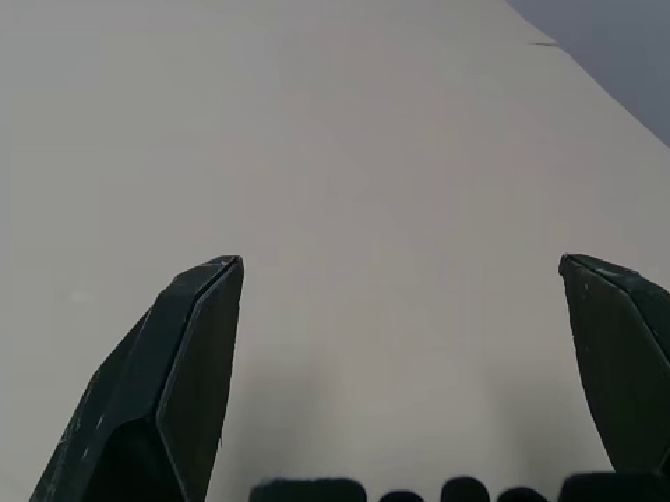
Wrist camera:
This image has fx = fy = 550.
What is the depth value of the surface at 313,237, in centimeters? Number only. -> 21.2
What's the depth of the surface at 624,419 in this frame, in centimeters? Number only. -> 9.0
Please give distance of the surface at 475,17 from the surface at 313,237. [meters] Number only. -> 0.328
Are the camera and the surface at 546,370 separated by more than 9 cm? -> yes
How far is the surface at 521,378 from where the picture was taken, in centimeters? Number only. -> 17.2
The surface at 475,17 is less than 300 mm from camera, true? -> no
